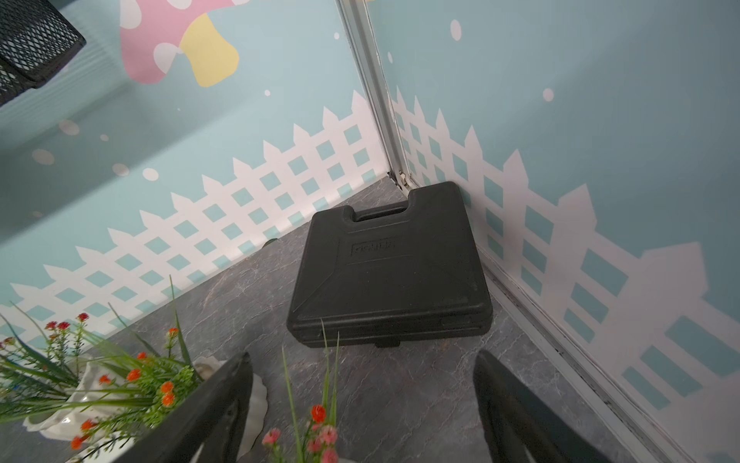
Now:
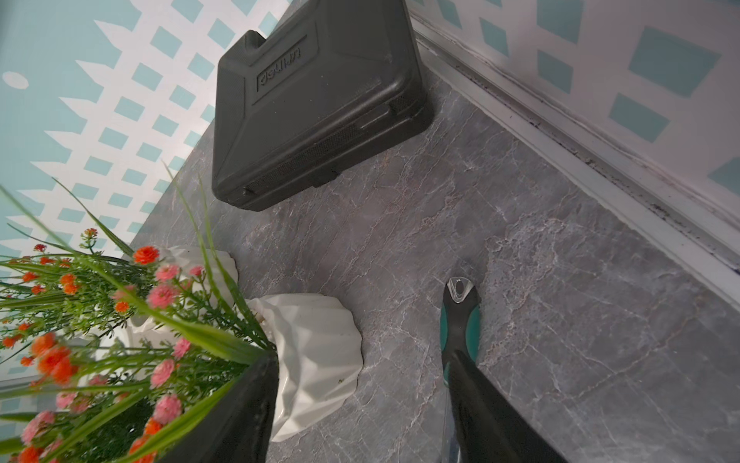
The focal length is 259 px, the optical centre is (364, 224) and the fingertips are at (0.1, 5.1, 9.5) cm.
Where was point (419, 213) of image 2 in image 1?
[475, 409]
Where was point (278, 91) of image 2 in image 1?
[372, 265]
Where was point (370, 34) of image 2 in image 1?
[457, 261]
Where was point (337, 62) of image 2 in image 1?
[429, 269]
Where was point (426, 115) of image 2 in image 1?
[487, 326]
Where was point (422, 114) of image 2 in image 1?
[486, 326]
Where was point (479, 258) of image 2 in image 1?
out of view
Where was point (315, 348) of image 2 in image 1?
out of view
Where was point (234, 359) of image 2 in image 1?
out of view
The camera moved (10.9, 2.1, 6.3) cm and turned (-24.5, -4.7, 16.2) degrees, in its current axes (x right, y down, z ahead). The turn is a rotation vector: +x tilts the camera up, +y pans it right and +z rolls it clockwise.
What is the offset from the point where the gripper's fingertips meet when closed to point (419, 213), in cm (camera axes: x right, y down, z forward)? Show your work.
Same point in image 1: (475, 409)
Lens distortion: small
Without the rotation = (475, 409) rotated by (24.5, 4.7, -16.2) degrees = (509, 246)
Shift in x = 509 − 419 = 90 px
Pixels from centre = 509 − 364 = 145 px
Depth = (focal length × move right − pixels from centre × move ahead) / shift = (259 × 10.9 − 145 × 6.3) / 90 = (2823.1 − 913.5) / 90 = 1909.6 / 90 = 21.2 cm
Right of the camera = (x − centre x) × depth / focal length = (419 − 364) × 21.2 / 259 = 4.5 cm
Down from the camera = (y − centre y) × depth / focal length = (213 − 224) × 21.2 / 259 = -0.9 cm
Offset = (right, down, depth) − fingertips = (4.5, -0.9, 21.2) − (0.1, 5.1, 9.5) = (4.4, -6.0, 11.7) cm
Would closing now pinch that exact spot? no
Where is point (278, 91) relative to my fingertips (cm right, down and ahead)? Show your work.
Same point in image 1: (372, 265)
Lens distortion: small
Without the rotation = (372, 265) rotated by (24.5, 4.7, -16.2) degrees = (389, 146)
Shift in x = 389 − 278 = 111 px
Pixels from centre = 389 − 364 = 25 px
Depth = (focal length × move right − pixels from centre × move ahead) / shift = (259 × 10.9 − 25 × 6.3) / 111 = (2823.1 − 157.5) / 111 = 2665.6 / 111 = 24.0 cm
Right of the camera ≈ -7.9 cm
Down from the camera ≈ -11.5 cm
Offset = (right, down, depth) − fingertips = (-7.9, -11.5, 24.0) − (0.1, 5.1, 9.5) = (-8.0, -16.6, 14.5) cm
Would closing now pinch that exact spot? no
